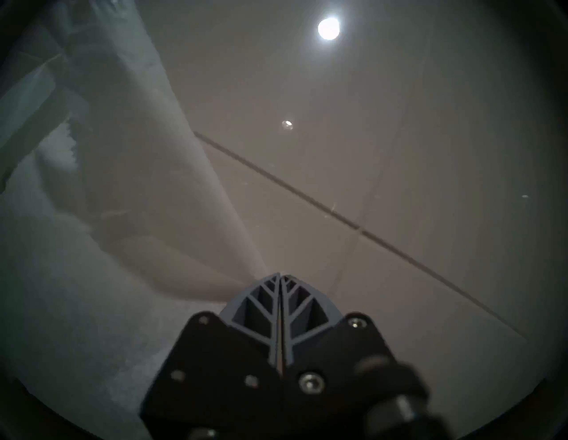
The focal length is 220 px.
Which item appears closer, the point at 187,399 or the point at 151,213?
the point at 187,399

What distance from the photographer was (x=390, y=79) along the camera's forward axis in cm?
16.1

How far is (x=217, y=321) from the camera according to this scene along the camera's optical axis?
0.066m

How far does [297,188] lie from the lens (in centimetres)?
13.4

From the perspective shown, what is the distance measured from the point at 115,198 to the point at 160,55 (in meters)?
0.103

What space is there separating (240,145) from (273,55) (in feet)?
0.251

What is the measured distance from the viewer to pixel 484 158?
0.174 meters

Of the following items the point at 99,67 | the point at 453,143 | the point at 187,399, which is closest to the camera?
the point at 187,399

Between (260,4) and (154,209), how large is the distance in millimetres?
184

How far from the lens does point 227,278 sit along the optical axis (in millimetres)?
128

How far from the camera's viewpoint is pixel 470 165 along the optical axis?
167mm

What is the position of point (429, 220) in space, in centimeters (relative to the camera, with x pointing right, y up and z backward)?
(11.1, -0.1, -15.0)

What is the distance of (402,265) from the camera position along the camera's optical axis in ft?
0.462

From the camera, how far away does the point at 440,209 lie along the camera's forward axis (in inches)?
6.03

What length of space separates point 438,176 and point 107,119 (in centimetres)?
24.0

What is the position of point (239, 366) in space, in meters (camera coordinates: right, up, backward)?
(-0.010, -0.037, -0.050)

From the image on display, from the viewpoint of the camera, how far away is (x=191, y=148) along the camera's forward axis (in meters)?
0.128

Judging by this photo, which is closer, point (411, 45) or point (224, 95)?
point (224, 95)

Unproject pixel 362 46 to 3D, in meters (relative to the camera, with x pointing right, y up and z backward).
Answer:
(0.071, 0.147, -0.162)

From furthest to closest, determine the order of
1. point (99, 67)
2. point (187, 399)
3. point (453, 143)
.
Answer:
1. point (453, 143)
2. point (99, 67)
3. point (187, 399)

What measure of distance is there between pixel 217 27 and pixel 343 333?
0.204 metres

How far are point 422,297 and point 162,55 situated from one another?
250 millimetres

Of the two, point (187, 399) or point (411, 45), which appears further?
point (411, 45)
